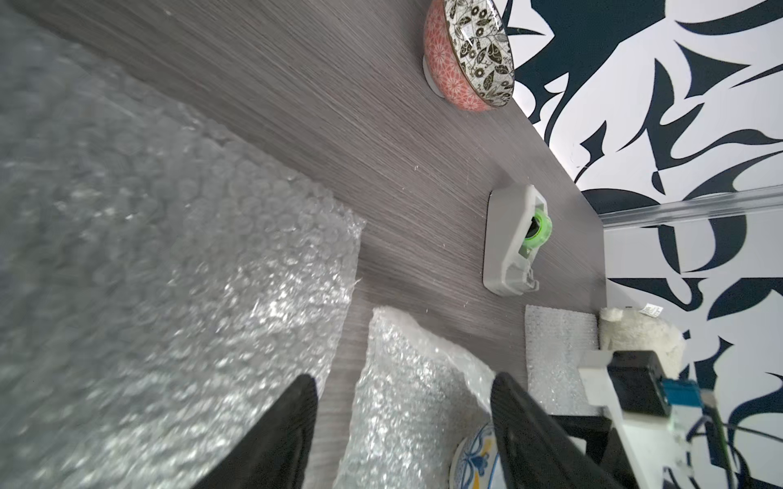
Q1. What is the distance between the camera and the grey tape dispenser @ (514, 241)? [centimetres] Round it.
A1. 30

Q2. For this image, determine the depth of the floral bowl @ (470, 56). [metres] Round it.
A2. 0.30

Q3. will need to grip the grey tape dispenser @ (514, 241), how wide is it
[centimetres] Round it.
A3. 6

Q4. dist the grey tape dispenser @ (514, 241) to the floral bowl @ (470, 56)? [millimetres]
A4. 197

